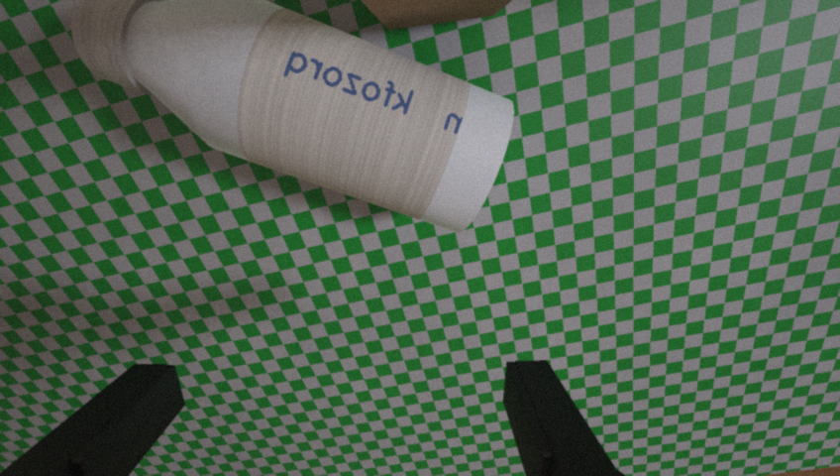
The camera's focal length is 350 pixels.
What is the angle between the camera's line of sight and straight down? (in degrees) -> 25 degrees.
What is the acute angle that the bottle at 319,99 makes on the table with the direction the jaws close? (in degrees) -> 20 degrees.
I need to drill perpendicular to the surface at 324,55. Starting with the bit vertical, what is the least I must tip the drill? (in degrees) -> 45 degrees.
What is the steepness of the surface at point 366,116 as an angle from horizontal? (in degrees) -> 16 degrees.
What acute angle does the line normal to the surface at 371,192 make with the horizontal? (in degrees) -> 49 degrees.
